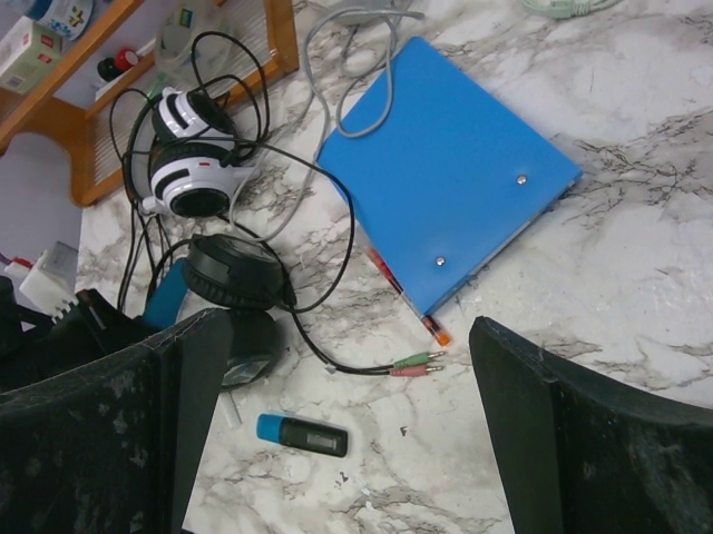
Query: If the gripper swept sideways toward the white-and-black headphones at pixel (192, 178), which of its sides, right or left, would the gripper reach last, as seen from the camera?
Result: left
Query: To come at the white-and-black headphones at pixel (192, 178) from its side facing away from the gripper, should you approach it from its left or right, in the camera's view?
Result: left
